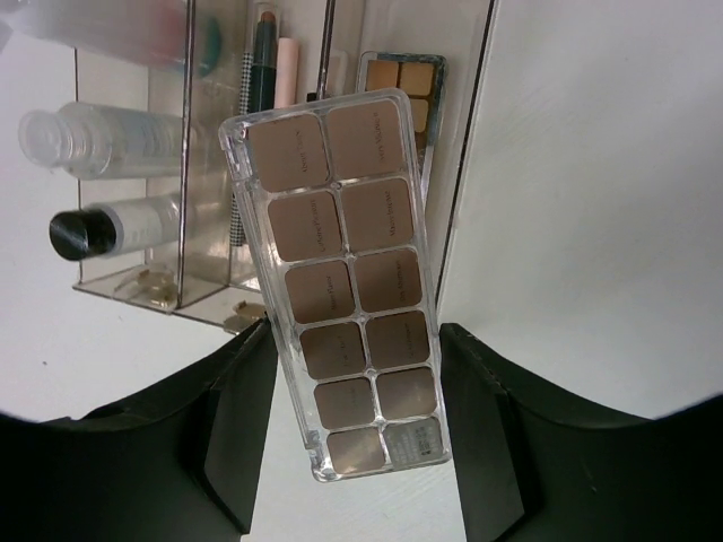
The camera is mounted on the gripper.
[request] Tell me the width of the palette seen at 324,172 in the real world.
[reply] It measures about 50 millimetres.
[request] What's the distance from my viewpoint to the palette seen at 324,172?
[reply] About 119 millimetres.
